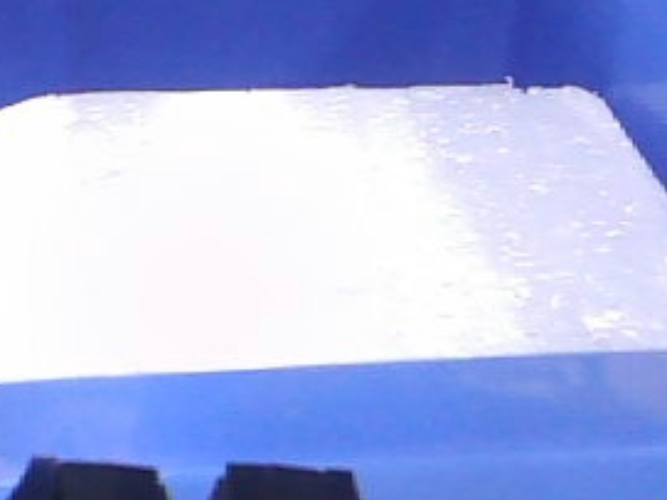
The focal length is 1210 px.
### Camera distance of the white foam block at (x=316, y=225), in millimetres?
Around 404 mm.

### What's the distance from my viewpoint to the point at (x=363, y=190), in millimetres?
427 mm from the camera.

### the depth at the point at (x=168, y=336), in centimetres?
It's about 34.4 cm away.

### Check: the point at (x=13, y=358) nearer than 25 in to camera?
Yes.

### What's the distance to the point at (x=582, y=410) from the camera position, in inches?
Estimated at 7.1 in.

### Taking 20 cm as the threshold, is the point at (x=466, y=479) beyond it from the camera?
No.

